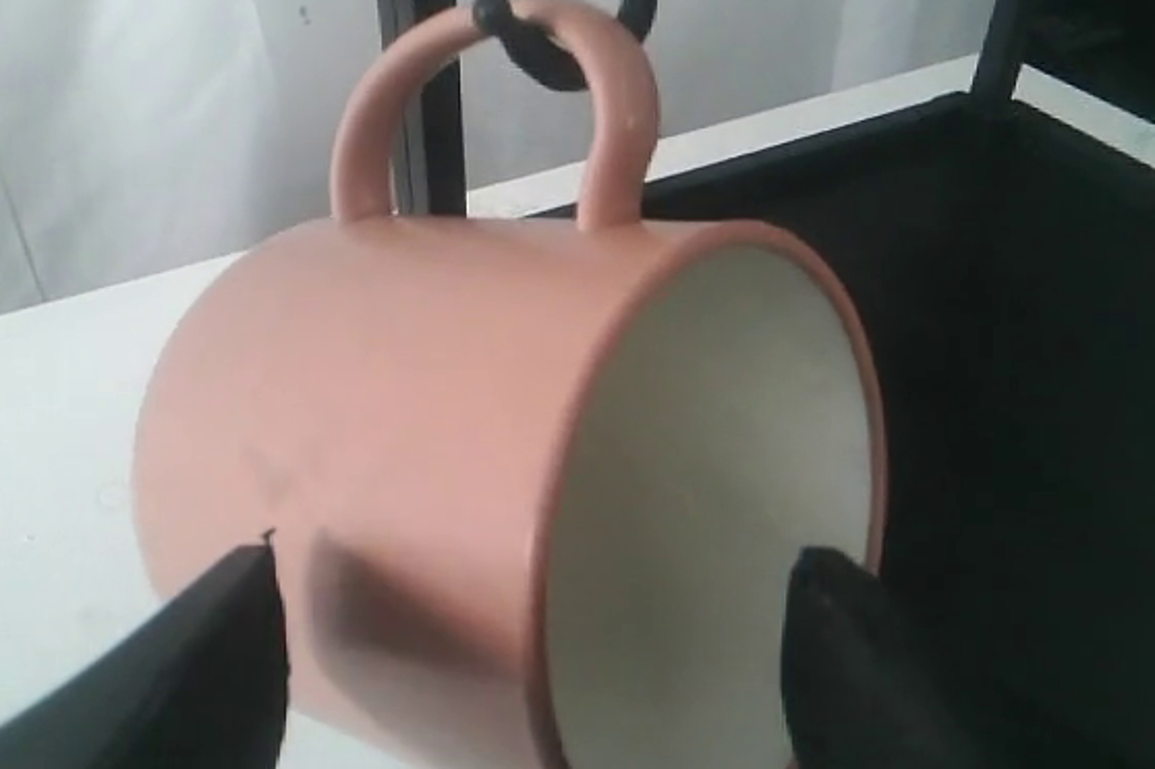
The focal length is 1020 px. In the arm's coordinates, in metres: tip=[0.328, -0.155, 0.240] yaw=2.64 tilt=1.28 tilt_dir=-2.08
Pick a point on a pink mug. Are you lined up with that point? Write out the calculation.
Pink mug: pixel (407, 434)
Spot straight below the gripper: (539, 617)
Offset right in the image ≈ -0.017 m
Offset up in the image ≈ 0.014 m
Image right, in the arm's axes = (cos(yaw), sin(yaw)) = (cos(2.64), sin(2.64)) = (-0.877, 0.481)
Image up, in the arm's axes = (-sin(yaw), cos(yaw)) = (-0.481, -0.877)
Move = offset right × image right + offset up × image up = -0.017 × (-0.877, 0.481) + 0.014 × (-0.481, -0.877) = (0.008, -0.020) m
Goal = tip + move = (0.328, -0.155) + (0.008, -0.020) = (0.336, -0.175) m
Length of the move = √(0.008² + (-0.020)²) = 0.022 m
Lined up (within 0.02 m)? 0.022 ≥ 0.02, so no
